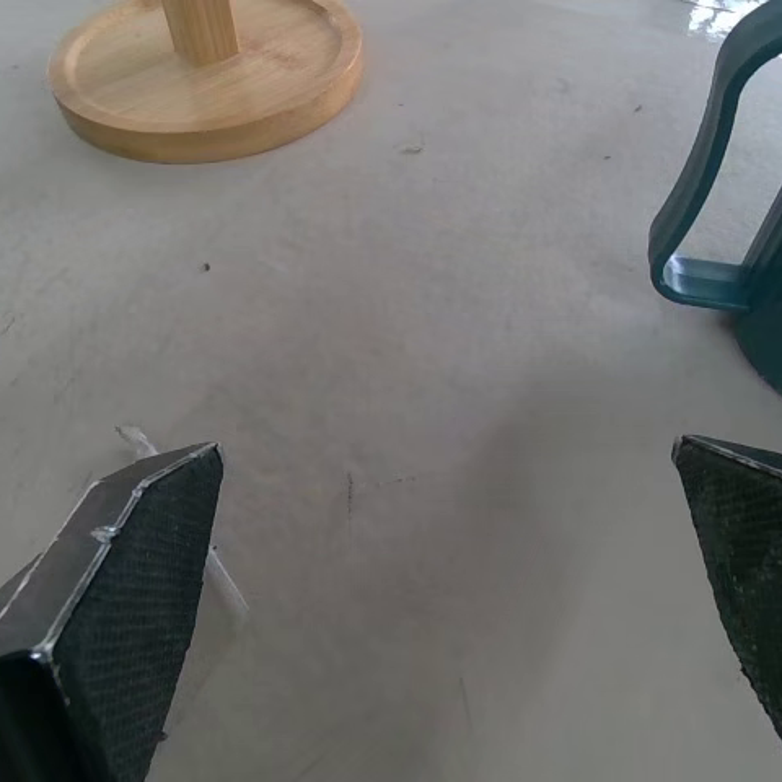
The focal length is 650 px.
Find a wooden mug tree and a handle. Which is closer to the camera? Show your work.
Wooden mug tree: at (158, 80), depth ≈ 25.0 cm
Handle: at (781, 25), depth ≈ 12.7 cm
Depths: 12.7 < 25.0
Closer: handle
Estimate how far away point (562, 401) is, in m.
0.16
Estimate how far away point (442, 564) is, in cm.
13.9
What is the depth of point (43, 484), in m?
0.16
